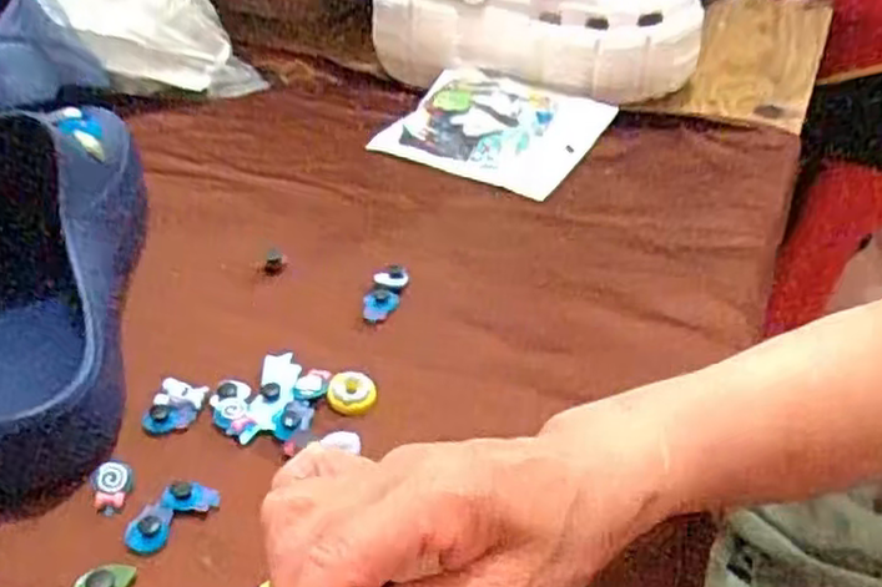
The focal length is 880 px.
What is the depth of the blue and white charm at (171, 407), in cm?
44.3
